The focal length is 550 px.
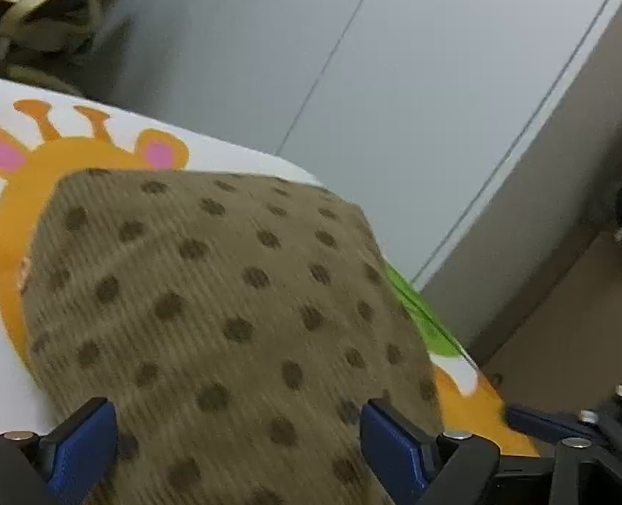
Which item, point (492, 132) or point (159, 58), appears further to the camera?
point (159, 58)

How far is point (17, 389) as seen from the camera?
198mm

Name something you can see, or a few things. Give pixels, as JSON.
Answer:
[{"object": "brown dotted garment", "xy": [222, 350]}]

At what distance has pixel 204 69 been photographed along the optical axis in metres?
1.21

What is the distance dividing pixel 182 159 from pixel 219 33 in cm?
88.3

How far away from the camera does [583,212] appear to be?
114.6cm

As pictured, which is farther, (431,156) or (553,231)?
(553,231)

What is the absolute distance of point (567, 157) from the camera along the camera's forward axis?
33.71 inches

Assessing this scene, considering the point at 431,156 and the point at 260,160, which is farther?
the point at 431,156

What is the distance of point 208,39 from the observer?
1.20 metres

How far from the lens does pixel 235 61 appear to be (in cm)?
113.9

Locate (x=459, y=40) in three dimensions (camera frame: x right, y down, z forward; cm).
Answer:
(23.6, -32.5, 78.3)

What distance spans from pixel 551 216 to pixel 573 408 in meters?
0.47

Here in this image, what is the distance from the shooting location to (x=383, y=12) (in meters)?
0.87

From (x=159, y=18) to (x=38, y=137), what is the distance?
1159 mm

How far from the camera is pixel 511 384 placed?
1.27m

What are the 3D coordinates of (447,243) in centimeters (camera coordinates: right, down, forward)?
(20.9, -1.5, 82.4)

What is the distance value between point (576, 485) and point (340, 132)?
91.2 cm
